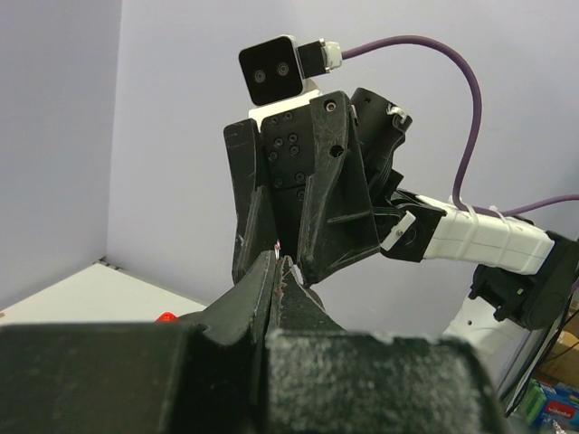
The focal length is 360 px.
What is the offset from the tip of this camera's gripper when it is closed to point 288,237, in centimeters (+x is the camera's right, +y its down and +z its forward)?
(0.5, -0.7, 8.0)

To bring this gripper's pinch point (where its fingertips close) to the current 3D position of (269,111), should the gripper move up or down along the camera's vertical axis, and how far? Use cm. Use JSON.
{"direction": "up", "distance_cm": 9.6}

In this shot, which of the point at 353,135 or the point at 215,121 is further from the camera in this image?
the point at 215,121

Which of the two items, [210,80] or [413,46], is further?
[210,80]

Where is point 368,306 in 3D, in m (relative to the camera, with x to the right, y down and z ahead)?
(0.187, 0.197, 0.821)

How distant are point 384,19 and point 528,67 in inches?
10.33

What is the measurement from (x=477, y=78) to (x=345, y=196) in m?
0.573

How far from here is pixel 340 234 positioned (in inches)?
8.03

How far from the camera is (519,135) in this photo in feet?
2.084

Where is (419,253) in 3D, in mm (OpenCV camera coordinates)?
(135, 33, 364)

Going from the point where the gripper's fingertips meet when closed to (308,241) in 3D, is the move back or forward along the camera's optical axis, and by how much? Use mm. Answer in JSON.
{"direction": "forward", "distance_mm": 30}

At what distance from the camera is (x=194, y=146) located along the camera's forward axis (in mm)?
826

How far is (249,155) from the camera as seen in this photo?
0.219 meters

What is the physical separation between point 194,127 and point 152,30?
224mm

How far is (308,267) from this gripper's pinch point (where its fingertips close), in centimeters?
3.1

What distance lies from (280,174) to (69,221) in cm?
78.6

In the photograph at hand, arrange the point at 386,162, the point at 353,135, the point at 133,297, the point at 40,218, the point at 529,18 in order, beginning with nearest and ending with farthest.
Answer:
the point at 353,135 → the point at 386,162 → the point at 529,18 → the point at 40,218 → the point at 133,297

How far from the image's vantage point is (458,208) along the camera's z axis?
15.30 inches

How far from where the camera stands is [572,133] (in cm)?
61.2

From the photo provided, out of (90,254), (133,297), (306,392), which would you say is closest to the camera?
(306,392)

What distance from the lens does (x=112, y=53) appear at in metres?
0.791

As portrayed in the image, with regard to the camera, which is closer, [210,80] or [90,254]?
[210,80]

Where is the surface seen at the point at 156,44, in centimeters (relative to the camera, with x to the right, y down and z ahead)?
(-29.0, -38.9, 77.8)

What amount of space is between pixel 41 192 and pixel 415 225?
74.4cm

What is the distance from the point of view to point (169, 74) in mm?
791

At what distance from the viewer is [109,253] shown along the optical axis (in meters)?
0.993

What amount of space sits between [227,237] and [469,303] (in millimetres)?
554
